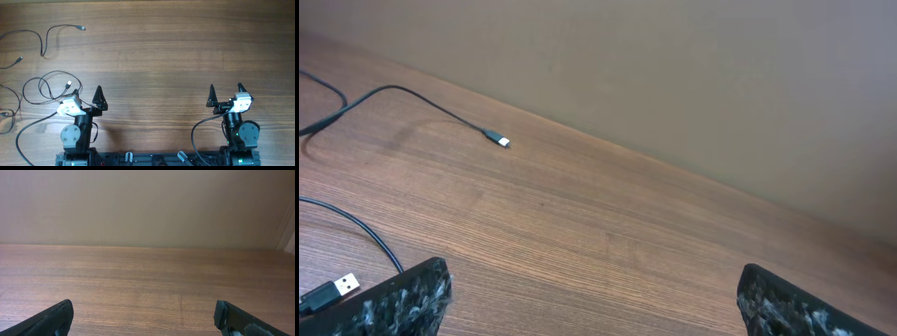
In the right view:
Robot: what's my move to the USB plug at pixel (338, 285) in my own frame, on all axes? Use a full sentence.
Along the gripper's own axes, the USB plug at pixel (338, 285) is offset from the fingertips by 19.1 cm left, 10.3 cm down and 8.9 cm forward.
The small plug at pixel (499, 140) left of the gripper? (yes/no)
Yes
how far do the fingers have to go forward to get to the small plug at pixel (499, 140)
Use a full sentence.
Looking down the gripper's axis, the fingertips are behind the small plug at pixel (499, 140) by 37.2 cm.
